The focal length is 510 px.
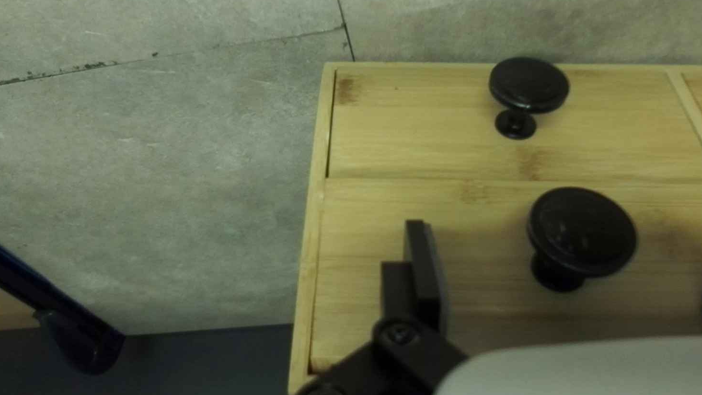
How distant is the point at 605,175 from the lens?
19.6 cm

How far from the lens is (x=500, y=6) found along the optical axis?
0.753 ft

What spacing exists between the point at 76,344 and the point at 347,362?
45.5 cm

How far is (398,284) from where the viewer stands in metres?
0.129

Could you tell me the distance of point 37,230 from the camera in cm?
38.3

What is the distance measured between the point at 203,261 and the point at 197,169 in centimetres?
11.2

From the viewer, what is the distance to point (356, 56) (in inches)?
9.95

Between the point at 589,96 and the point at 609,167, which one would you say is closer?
the point at 609,167

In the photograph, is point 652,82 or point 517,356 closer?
point 517,356

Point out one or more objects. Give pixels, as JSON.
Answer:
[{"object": "round black knob", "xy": [582, 232]}]

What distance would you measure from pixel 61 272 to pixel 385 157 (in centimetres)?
34.9

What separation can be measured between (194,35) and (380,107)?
96 millimetres

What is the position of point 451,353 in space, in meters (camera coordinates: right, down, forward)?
(0.019, 0.030, 0.097)

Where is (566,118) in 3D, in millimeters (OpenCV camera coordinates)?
(92, -34, 218)

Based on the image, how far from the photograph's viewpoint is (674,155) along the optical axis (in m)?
0.202

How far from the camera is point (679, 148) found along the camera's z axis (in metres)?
0.204

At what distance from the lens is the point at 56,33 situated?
0.819ft
